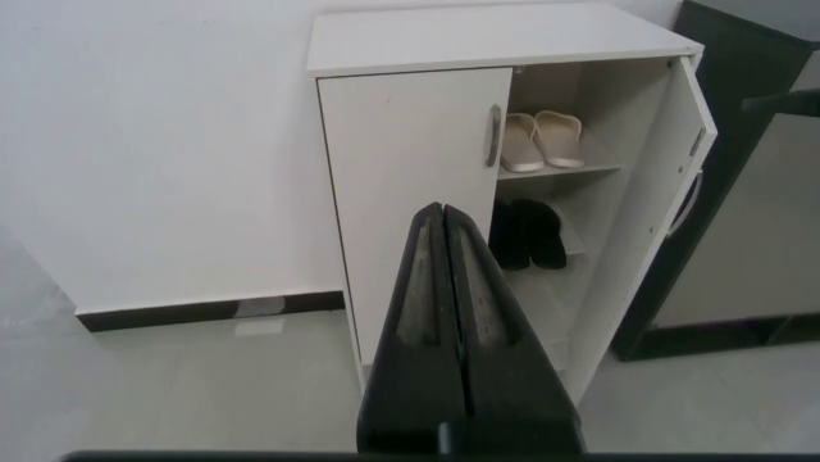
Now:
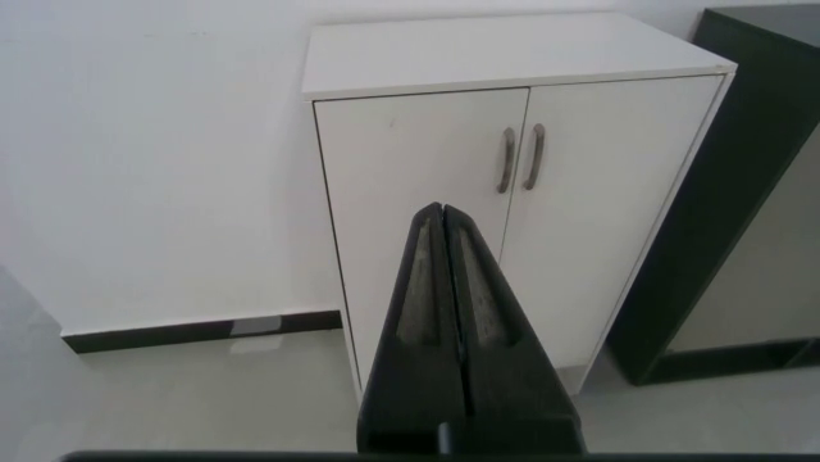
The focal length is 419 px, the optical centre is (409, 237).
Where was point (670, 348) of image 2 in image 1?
[655, 323]
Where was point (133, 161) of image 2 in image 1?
[147, 143]
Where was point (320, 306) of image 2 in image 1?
[323, 286]
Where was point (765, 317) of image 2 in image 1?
[744, 293]
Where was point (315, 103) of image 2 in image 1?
[319, 80]
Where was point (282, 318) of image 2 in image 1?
[285, 299]
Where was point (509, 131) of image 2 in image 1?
[495, 108]
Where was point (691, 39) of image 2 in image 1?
[670, 25]
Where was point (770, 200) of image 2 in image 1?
[742, 176]
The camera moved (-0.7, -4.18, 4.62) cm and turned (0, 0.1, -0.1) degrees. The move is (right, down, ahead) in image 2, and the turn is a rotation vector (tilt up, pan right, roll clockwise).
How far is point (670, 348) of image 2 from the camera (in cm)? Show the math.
In image 1: (655, 323)
Lens distortion: small
Without the rotation = (655, 323) rotated by (0, -0.1, 0.1) degrees = (654, 323)
Parallax in y = 323 − 348 = -25 px
Pixels from centre = 323 − 237 = 86 px
Depth = (focal length × move down − pixels from centre × move ahead) ÷ parallax = (419 × (-4.18) − 86 × 4.62) ÷ (-25) = (-1751.42 − 397.32) ÷ (-25) = -2148.74 ÷ (-25) = 85.9 cm
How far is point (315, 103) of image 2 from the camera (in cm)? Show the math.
In image 1: (319, 80)
Lens distortion: small
Without the rotation = (319, 80) rotated by (0, -0.1, 0.1) degrees = (319, 80)
Parallax in y = 80 − 103 = -23 px
Pixels from centre = 80 − 237 = -157 px
Depth = (focal length × move down − pixels from centre × move ahead) ÷ parallax = (419 × (-4.18) − (-157) × 4.62) ÷ (-23) = (-1751.42 − (-725.34)) ÷ (-23) = -1026.08 ÷ (-23) = 44.6 cm
